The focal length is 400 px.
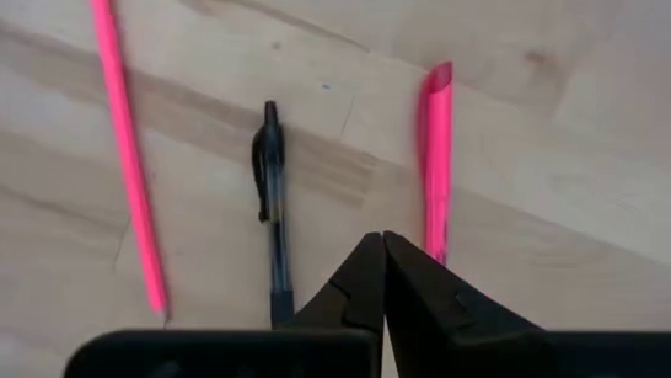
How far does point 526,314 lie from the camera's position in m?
0.204

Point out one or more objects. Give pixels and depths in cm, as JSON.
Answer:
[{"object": "pink pencil", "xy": [128, 160], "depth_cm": 17.7}, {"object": "pink marker", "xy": [438, 158], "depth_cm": 18.6}, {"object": "black pen", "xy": [272, 207], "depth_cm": 18.2}]

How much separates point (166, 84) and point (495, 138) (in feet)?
0.514

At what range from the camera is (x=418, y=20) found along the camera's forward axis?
184 mm

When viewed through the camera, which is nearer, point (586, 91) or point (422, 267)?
point (422, 267)

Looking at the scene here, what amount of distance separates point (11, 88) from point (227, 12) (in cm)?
10.0

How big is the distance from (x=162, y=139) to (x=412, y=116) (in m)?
0.116

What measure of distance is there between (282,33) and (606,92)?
16.3 centimetres

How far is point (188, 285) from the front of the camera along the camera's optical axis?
0.620ft

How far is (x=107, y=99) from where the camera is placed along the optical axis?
0.581 ft

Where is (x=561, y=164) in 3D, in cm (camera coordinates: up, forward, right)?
(1.2, 19.7, 11.3)

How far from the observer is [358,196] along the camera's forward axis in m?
0.191

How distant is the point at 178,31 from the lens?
176 mm

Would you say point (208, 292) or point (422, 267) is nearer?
point (422, 267)

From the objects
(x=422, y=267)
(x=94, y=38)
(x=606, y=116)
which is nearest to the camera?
(x=422, y=267)

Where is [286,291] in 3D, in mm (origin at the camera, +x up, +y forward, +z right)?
(-48, 188, -23)

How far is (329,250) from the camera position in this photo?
19.2 centimetres

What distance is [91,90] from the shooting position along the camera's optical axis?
0.578ft
